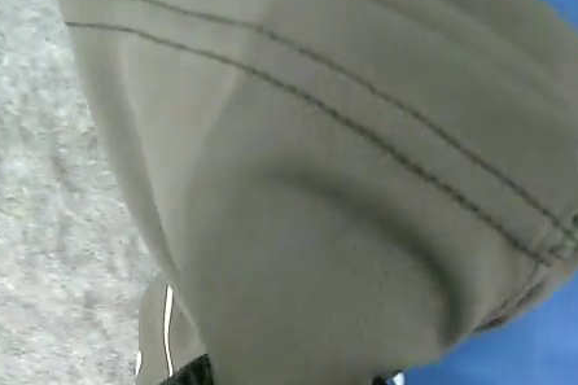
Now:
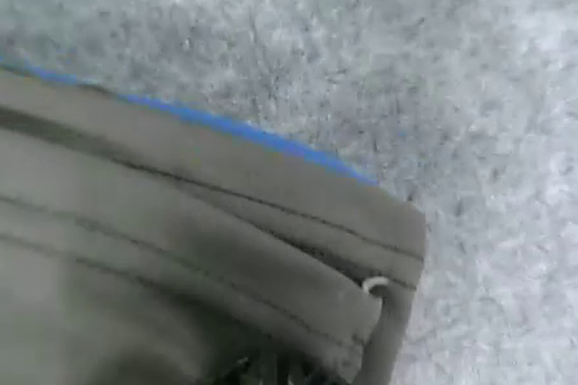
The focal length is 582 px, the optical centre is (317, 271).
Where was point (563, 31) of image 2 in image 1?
out of view
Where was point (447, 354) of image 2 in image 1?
out of view
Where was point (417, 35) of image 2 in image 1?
out of view
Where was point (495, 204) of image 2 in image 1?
out of view
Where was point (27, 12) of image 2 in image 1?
out of view
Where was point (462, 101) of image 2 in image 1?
out of view
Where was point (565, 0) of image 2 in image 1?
out of view
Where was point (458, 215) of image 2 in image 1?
out of view
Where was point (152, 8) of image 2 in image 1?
out of view
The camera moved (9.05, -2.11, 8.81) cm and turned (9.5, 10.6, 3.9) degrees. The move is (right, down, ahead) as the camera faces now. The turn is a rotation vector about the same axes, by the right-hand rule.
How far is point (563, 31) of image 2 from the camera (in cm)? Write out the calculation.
Same point in image 1: out of view, so can't triangulate
Depth by eye ≈ 17.6 cm
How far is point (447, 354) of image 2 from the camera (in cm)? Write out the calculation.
Same point in image 1: out of view, so can't triangulate
Depth by eye ≈ 17.6 cm
